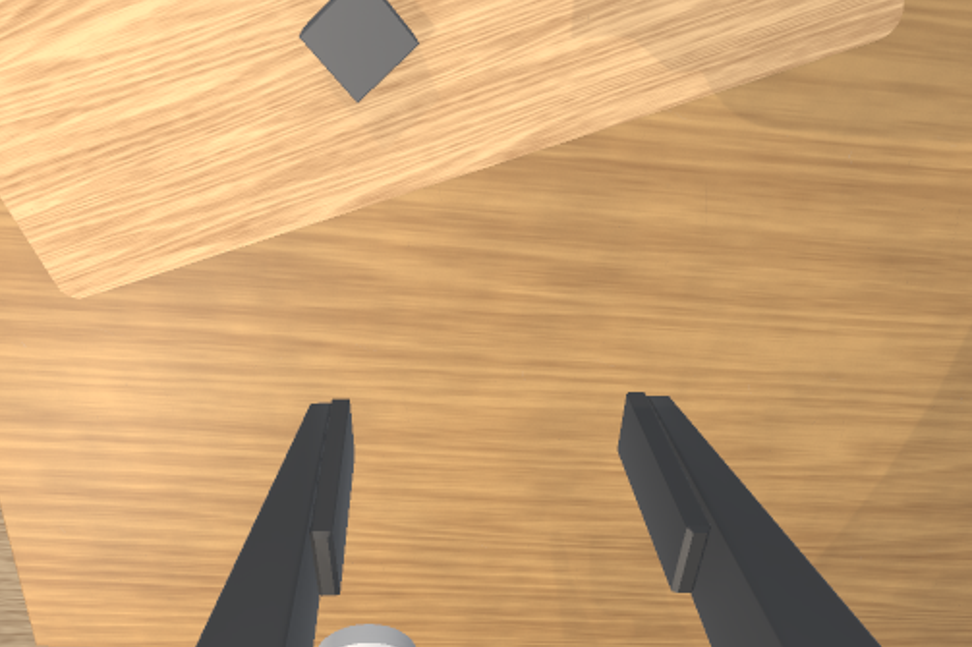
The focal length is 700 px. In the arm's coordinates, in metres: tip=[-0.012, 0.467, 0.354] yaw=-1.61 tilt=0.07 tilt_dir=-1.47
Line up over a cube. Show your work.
Cube: at (358, 35)
Where the gripper would land: (389, 67)
Gap right in the image ≈ -0.014 m
Gap up in the image ≈ 0.013 m
Image right, in the arm's axes = (cos(yaw), sin(yaw)) = (cos(-1.61), sin(-1.61)) = (-0.039, -0.999)
Image up, in the arm's axes = (-sin(yaw), cos(yaw)) = (0.999, -0.039)
Move = gap right × image right + gap up × image up = -0.014 × (-0.039, -0.999) + 0.013 × (0.999, -0.039) = (0.014, 0.013) m
New position = tip + move = (-0.012, 0.467) + (0.014, 0.013) = (0.002, 0.480) m
Distance to move = √(0.014² + 0.013²) = 0.019 m
Lined up already (within 0.02 m)? 0.019 < 0.02, so yes
